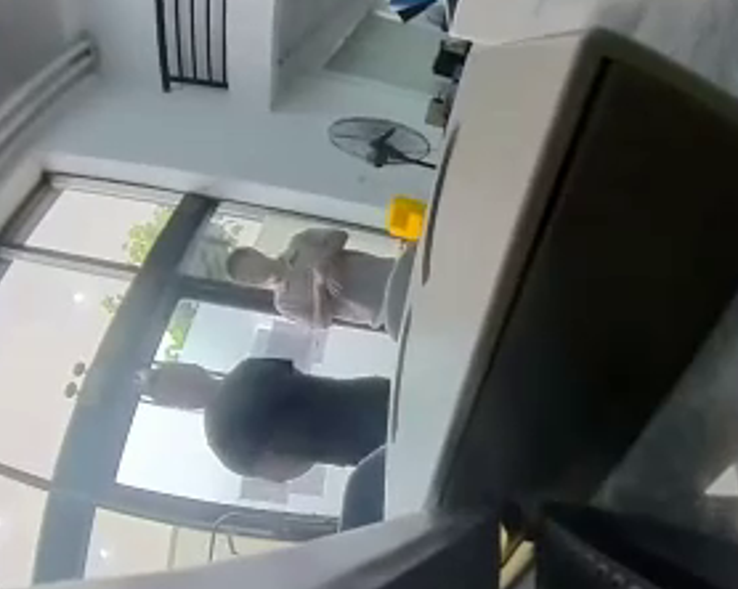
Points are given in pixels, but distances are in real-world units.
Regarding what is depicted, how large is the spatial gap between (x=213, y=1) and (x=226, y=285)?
2.706m

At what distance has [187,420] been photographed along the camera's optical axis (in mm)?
2745

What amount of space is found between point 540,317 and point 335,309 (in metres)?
1.949

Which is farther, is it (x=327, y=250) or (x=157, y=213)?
(x=157, y=213)

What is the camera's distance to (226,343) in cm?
310.1

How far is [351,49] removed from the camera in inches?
206.09

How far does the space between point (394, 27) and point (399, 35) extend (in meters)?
0.291

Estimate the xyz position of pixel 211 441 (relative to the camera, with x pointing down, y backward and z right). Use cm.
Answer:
(53.5, -154.0, -61.7)

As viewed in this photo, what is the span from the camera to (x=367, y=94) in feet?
15.079

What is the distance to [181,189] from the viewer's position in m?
3.831

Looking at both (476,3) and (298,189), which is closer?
(476,3)

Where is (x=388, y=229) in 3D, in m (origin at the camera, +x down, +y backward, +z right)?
(-0.586, -3.705, 0.165)

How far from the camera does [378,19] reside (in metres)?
5.925

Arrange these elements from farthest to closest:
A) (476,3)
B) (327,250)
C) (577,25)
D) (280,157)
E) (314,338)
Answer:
(280,157) > (314,338) > (327,250) > (476,3) > (577,25)

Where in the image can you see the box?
(603, 282)

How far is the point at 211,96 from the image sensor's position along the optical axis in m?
4.279

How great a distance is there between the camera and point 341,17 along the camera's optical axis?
5533 mm

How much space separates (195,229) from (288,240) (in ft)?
2.635
